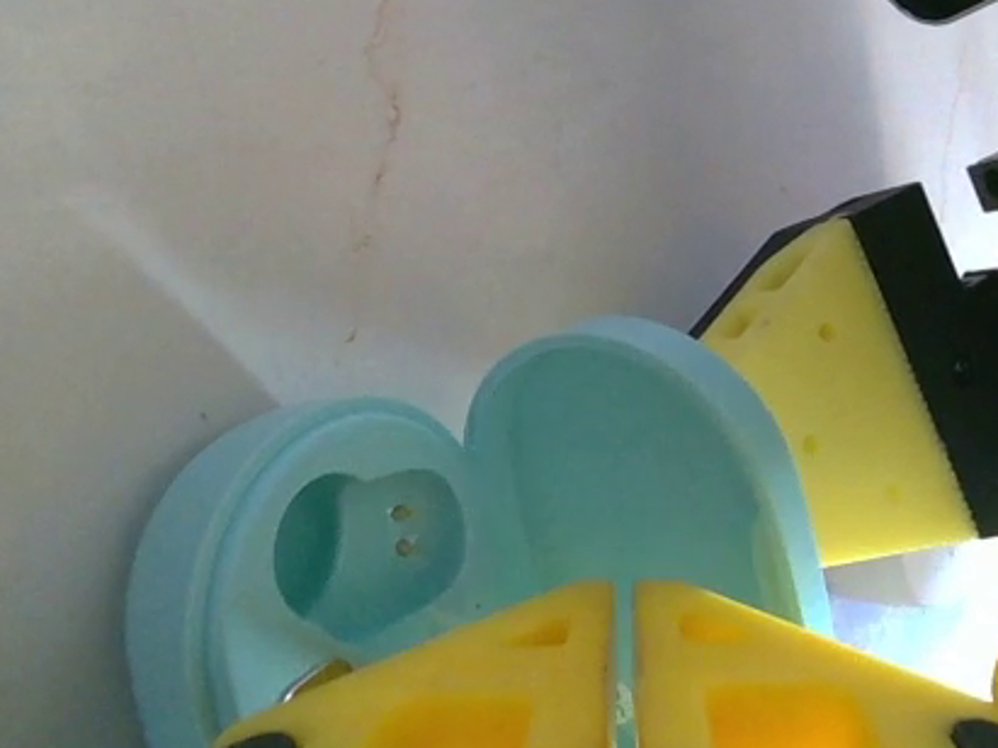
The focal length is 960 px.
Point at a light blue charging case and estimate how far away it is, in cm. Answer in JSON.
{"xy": [333, 530], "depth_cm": 9.4}
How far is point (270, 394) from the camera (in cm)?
10.8
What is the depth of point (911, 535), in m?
0.15
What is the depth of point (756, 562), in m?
0.09
